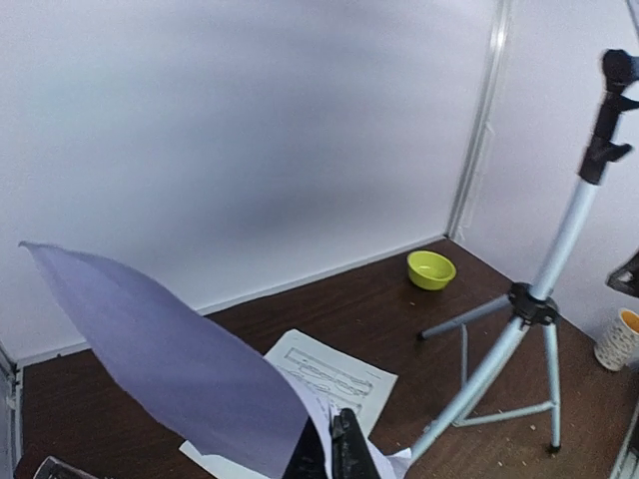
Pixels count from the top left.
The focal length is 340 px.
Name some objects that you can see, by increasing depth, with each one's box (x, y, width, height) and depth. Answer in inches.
black object: [508, 282, 52, 43]; 11.3 in
metal tripod stand: [411, 50, 228, 412]; 11.4 in
yellow-green bowl: [407, 250, 49, 40]; 30.9 in

